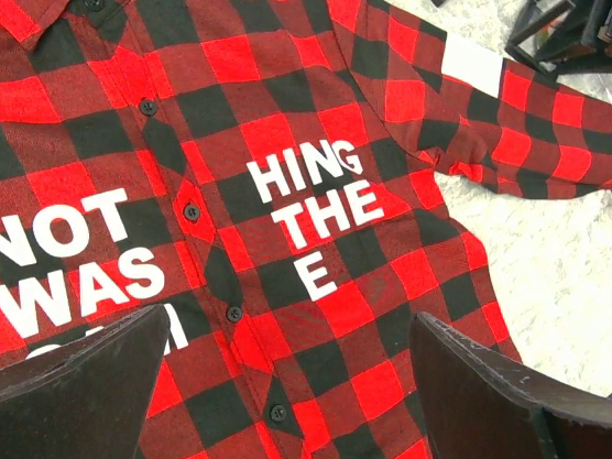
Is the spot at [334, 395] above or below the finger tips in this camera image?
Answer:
Below
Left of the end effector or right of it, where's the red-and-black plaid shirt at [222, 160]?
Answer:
Left
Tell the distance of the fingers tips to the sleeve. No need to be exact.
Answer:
0.38 m
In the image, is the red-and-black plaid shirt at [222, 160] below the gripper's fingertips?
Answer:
No
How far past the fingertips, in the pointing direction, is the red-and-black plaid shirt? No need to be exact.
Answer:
0.20 m
